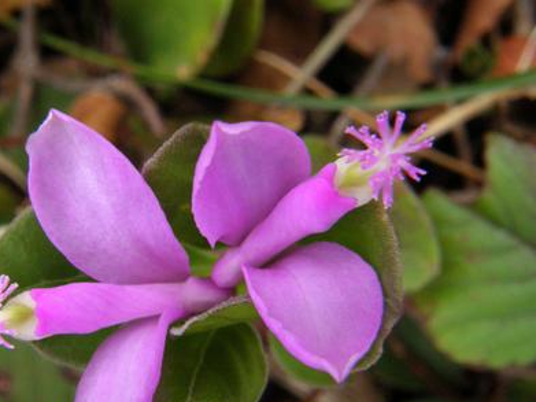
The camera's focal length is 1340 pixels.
(1) Kindly provide the distance between the fringed polygala flower at pixel (118, 295) and the upward pink petal at pixel (99, 206).
Solution: 0.7 centimetres
(2) Width of the upward pink petal at pixel (99, 206) greater than 2 centimetres? Yes or no?
Solution: no
(3) Need depth of the dead leaf at pixel (100, 113) from the camera.
Solution: 15.1 centimetres
(4) how far away is the upward pink petal at pixel (99, 206) from the camera in this shot
Solution: 10.5 centimetres
(5) Work out how far the fringed polygala flower at pixel (118, 295) is from the camera's viewpoint.
Solution: 10.6 centimetres
